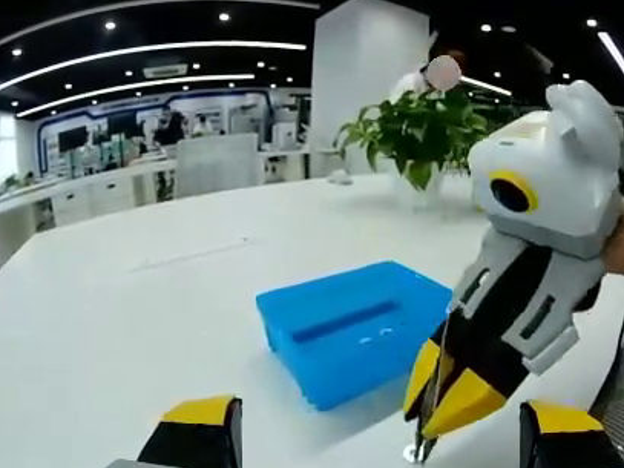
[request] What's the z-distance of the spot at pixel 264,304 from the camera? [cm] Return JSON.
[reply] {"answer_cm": 29.7}
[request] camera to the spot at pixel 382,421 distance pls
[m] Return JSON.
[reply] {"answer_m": 0.211}
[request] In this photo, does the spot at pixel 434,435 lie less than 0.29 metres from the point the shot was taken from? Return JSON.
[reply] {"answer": true}
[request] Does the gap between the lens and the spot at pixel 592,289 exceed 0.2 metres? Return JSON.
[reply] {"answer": false}
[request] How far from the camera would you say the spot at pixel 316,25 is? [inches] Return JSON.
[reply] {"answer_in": 132.6}
